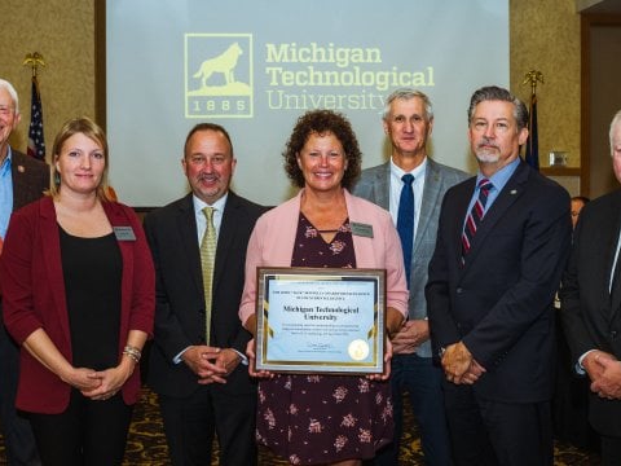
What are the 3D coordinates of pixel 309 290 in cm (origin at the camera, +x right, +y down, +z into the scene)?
(0, 19, 281)

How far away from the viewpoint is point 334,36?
25.5 ft

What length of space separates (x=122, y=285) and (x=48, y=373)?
0.38 metres

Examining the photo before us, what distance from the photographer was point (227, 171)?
330 cm

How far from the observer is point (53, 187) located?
116 inches

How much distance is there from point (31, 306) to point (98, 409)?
423 mm

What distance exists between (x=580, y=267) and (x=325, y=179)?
36.7 inches

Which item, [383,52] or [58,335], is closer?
[58,335]

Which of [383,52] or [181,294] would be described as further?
[383,52]

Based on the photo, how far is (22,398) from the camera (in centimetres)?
278

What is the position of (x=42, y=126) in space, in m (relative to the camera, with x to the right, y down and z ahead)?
(-2.44, -0.97, 7.50)

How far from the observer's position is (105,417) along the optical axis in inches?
112

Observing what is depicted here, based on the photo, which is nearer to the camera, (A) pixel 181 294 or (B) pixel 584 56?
(A) pixel 181 294

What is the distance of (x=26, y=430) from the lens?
3415mm

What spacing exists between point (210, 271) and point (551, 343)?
130 cm

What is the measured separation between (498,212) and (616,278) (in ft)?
1.55

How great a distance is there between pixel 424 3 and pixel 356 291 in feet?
18.7

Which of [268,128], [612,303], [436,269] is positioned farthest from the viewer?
[268,128]

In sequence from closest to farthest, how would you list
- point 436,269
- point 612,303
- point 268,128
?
point 612,303 → point 436,269 → point 268,128

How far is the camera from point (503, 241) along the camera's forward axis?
2.95 metres

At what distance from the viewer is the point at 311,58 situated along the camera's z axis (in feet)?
25.4

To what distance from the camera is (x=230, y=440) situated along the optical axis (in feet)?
10.4

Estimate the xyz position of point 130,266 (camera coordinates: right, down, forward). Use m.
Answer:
(-0.64, 0.12, 2.91)
